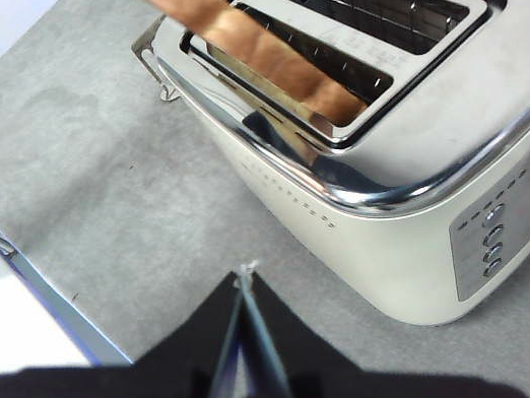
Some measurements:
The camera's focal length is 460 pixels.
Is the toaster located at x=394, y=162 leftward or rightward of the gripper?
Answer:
Right
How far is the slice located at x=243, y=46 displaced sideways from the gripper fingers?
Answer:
Left by 3 mm
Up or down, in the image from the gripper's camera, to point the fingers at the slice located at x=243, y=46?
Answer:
Up
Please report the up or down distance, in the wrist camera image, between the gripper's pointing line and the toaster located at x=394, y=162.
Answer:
Up by 13 mm
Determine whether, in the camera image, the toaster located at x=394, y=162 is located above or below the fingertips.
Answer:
Above
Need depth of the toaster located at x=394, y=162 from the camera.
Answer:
195 mm
